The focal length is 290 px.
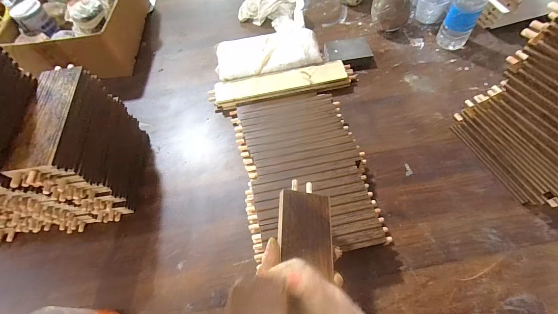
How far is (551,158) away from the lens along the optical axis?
410 mm

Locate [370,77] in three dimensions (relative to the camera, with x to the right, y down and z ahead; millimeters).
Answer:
(205, -176, 635)

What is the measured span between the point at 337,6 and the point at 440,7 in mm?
249

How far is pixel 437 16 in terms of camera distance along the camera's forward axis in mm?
685

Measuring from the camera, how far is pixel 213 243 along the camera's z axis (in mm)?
495

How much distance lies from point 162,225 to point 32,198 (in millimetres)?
187

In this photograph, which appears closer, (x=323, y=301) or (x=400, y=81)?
(x=323, y=301)

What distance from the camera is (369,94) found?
24.00 inches

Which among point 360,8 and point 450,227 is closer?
point 450,227

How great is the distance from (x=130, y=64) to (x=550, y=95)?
0.791 m

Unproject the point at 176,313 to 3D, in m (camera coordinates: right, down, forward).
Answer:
(-0.160, 0.244, 0.445)

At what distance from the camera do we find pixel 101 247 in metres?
0.493

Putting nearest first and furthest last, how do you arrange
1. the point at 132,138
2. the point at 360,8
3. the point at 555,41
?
the point at 555,41 < the point at 132,138 < the point at 360,8

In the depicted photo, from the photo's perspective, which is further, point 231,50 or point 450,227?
point 231,50

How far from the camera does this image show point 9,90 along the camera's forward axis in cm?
37.7

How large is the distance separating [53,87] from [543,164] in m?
0.734

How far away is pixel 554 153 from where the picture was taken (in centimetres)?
40.3

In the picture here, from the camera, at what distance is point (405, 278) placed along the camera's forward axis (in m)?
0.439

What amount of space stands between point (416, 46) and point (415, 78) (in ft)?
0.319

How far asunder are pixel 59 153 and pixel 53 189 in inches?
2.58

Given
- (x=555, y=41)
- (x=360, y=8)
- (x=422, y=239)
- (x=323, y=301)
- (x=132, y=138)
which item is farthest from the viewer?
(x=360, y=8)

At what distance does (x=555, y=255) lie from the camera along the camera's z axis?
43.6 cm

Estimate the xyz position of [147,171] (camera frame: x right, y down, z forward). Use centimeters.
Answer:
(-25.6, 2.8, 55.6)
